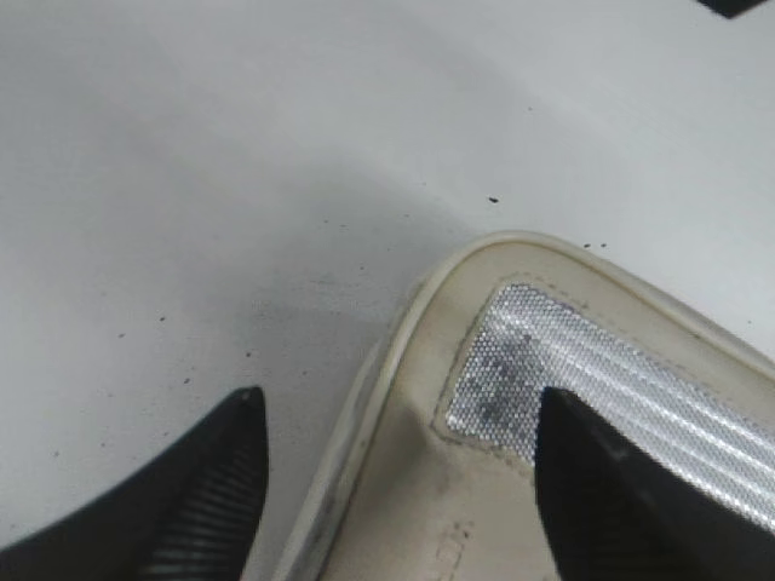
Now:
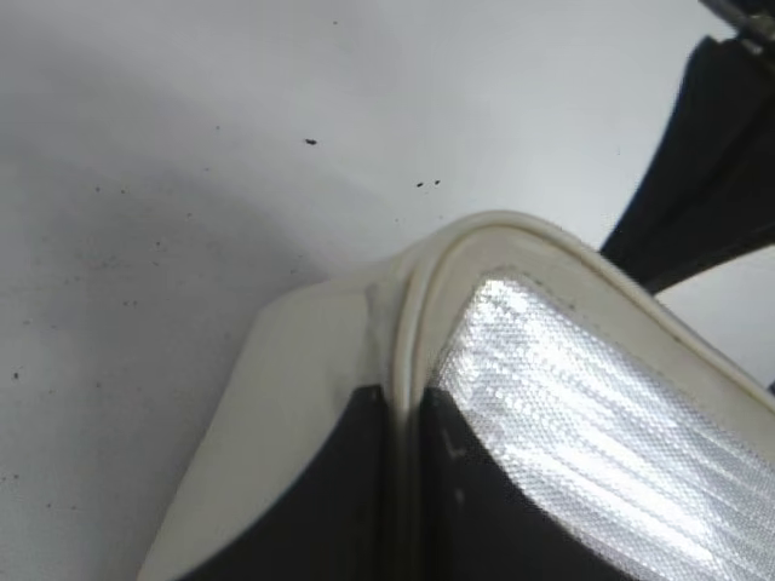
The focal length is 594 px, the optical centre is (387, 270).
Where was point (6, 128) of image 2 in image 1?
[272, 165]
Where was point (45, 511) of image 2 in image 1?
hidden
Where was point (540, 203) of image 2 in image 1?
[709, 270]
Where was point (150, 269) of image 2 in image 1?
[356, 281]
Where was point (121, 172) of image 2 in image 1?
[345, 204]
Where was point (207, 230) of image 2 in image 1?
[402, 257]
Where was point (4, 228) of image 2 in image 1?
[259, 237]
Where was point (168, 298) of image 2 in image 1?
[366, 306]
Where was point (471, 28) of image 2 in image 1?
[654, 106]
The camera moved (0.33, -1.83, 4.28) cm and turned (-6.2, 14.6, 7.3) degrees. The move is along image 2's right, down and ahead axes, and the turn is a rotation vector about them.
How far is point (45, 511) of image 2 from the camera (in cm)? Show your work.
In image 1: hidden, so can't triangulate
Depth by eye ≈ 21.3 cm
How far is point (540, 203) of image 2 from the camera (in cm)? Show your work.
In image 1: (709, 270)
Lens distortion: small
Without the rotation = (709, 270) rotated by (6.2, -14.6, -7.3) degrees = (530, 180)
Disparity in y = 180 − 203 = -23 px
Pixels from centre = 180 − 270 = -90 px
Depth = (focal length × move down − pixels from centre × move ahead) / disparity = (594 × (-1.83) − (-90) × 4.28) / (-23) = (-1087.02 − (-385.2)) / (-23) = -701.82 / (-23) = 30.5 cm
